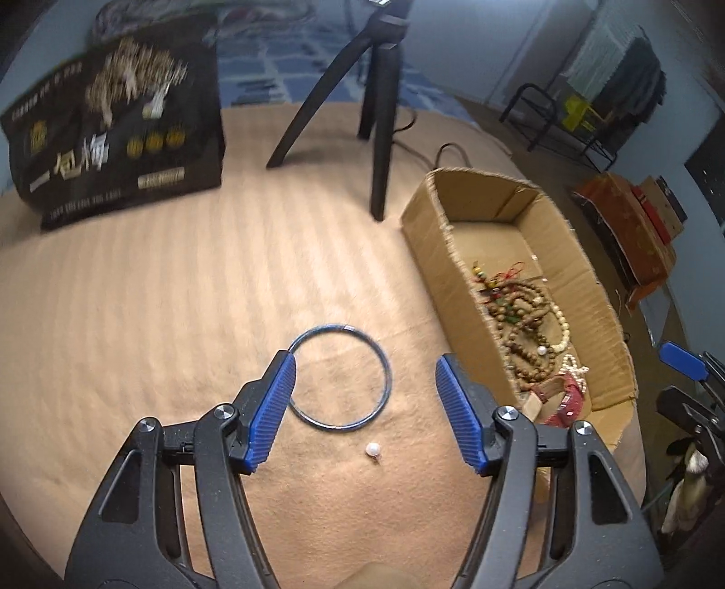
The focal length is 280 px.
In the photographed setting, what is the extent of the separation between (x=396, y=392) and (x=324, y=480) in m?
0.07

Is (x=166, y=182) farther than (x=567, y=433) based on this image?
Yes

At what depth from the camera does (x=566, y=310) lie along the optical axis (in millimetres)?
241

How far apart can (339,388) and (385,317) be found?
62 mm

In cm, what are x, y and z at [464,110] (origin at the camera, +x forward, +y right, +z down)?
(50.2, 22.4, -38.7)

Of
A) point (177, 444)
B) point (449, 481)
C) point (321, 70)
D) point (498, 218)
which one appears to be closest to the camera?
point (177, 444)

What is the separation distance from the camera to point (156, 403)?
12.9 cm

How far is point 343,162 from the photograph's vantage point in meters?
0.28

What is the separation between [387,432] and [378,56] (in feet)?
0.88

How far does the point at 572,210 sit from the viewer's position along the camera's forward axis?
1146 mm

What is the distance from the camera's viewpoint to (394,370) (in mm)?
182

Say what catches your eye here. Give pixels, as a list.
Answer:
- bangle (340,376)

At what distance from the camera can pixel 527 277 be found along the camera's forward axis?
25.5 cm

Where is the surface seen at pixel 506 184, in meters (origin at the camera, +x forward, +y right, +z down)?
(0.237, 0.142, -0.100)

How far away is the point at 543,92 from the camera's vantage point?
3.594 feet

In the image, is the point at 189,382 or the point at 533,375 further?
the point at 533,375

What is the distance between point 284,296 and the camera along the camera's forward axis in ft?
0.62

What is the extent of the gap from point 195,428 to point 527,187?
1.061ft
